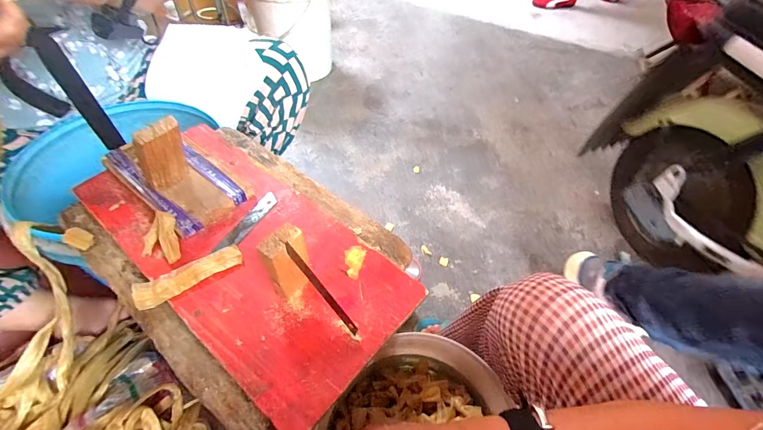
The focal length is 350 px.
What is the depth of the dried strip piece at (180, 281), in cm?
32.9
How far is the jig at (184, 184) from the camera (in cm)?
37.1
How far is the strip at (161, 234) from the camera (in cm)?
34.3
